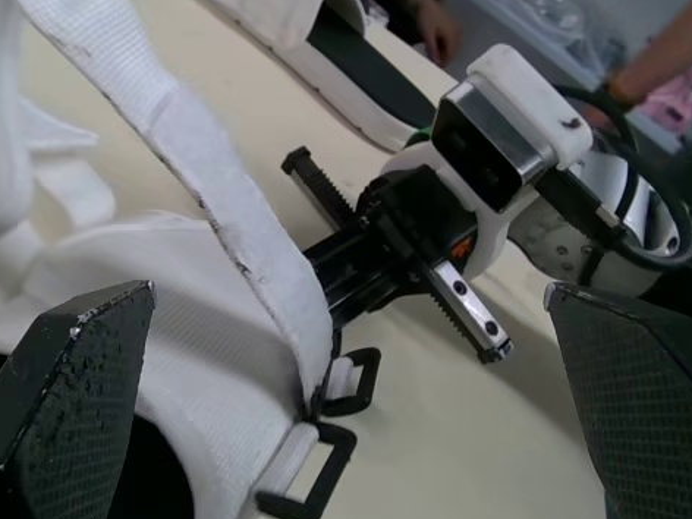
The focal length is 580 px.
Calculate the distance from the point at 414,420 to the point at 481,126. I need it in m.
0.129
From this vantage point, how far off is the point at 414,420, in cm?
25.4
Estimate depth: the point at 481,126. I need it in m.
0.197
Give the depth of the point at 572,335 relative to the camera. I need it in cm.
9.8
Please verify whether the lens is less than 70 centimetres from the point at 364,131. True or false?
true
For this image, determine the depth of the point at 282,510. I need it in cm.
11.5
